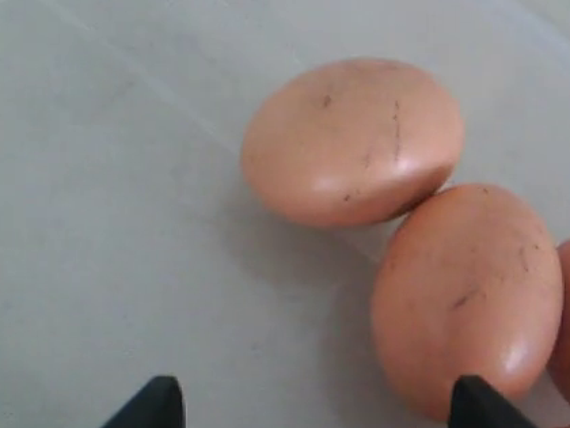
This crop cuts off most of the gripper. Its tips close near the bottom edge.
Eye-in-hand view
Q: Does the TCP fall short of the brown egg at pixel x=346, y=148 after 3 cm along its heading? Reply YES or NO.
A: YES
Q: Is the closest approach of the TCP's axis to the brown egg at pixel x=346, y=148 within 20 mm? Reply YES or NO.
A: NO
